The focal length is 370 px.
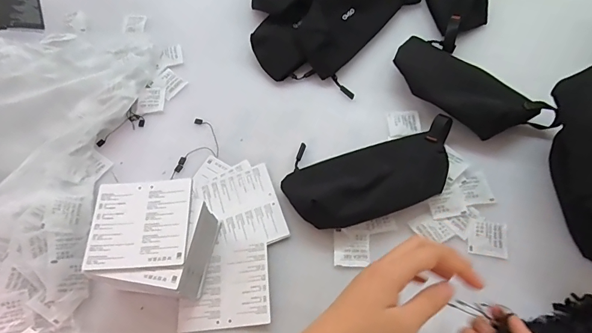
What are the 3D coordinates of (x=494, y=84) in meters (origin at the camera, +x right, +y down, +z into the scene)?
(0.261, -0.108, 0.493)

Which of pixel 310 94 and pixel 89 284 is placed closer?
pixel 89 284

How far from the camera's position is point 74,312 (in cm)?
40.2

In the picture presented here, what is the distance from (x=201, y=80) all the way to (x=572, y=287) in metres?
0.52

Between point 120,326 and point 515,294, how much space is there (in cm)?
41.0

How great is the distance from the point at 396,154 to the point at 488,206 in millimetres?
121

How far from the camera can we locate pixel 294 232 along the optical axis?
0.43 meters

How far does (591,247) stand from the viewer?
0.40 meters

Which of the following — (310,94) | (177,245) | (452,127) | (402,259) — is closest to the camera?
(402,259)

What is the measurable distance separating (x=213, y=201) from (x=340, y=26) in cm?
31.9

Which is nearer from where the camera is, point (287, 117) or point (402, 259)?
point (402, 259)

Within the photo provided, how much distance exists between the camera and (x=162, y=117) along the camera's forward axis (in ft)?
1.73

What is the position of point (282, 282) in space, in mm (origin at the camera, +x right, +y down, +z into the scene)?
(-15, 127, 410)

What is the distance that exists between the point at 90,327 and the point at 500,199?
479 mm

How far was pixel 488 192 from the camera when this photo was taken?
44.3 centimetres

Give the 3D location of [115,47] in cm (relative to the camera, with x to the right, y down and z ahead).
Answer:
(-27.9, -18.4, 57.9)

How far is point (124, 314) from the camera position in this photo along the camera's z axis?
0.40 m

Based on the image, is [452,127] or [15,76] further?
[15,76]

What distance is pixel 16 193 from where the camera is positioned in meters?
0.41

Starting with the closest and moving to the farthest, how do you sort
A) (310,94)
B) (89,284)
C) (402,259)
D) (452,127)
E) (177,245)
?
(402,259)
(177,245)
(89,284)
(452,127)
(310,94)

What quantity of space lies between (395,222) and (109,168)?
1.215 feet

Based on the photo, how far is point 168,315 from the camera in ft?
1.31

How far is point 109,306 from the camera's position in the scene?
407 millimetres
